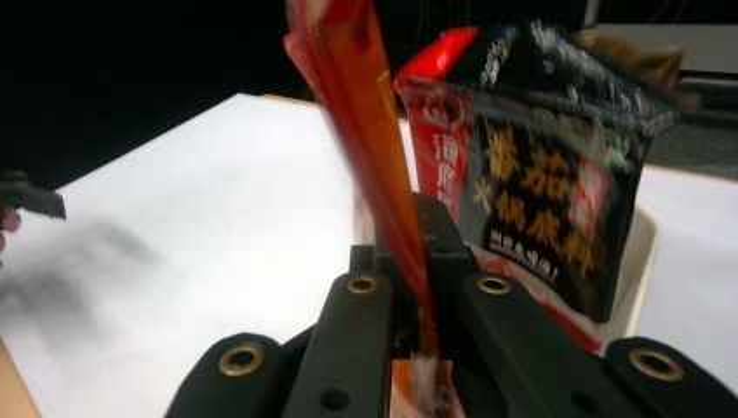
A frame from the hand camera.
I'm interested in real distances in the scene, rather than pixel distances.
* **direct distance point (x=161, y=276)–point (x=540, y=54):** 40.0cm.
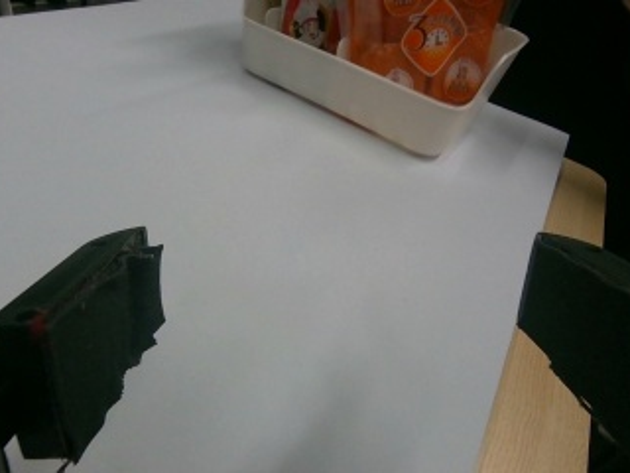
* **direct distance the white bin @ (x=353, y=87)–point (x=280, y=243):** 17.5cm.
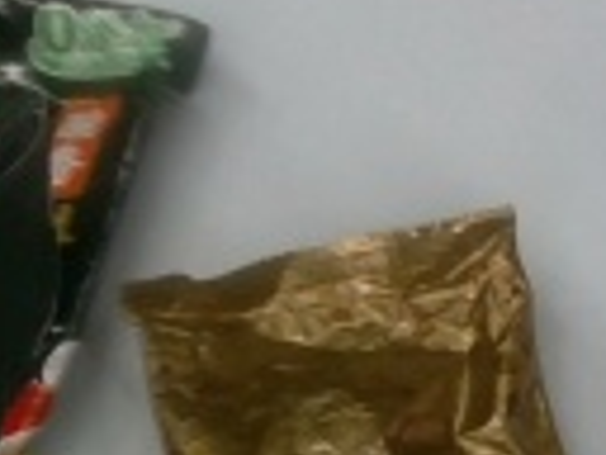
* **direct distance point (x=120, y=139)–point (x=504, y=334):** 10.3cm.
